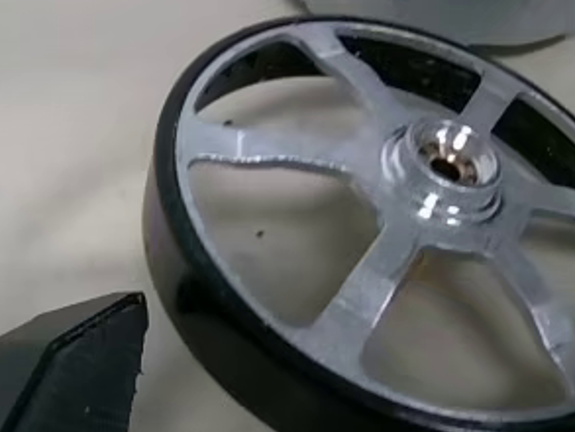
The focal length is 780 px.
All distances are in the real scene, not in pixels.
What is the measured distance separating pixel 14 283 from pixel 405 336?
66 mm

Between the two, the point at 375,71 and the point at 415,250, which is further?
the point at 375,71

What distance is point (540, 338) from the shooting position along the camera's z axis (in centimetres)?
10.0

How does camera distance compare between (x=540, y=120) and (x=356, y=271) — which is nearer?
(x=356, y=271)

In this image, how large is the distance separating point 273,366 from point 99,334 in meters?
0.020

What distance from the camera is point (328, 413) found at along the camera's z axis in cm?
9.0

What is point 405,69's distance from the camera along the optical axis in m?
0.140

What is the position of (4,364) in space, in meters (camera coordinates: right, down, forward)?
(-0.027, 0.014, 0.075)

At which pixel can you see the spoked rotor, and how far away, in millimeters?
[407, 240], 104 millimeters

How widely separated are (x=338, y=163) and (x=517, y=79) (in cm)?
4.5

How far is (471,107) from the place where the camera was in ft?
0.426

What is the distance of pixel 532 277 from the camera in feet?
0.344

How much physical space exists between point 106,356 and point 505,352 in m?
0.065

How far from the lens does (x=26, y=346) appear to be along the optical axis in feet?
0.257

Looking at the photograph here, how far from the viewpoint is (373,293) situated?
9.7 cm

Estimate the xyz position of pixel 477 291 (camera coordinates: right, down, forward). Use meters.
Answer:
(0.033, 0.013, 0.130)

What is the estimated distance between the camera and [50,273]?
0.133 meters
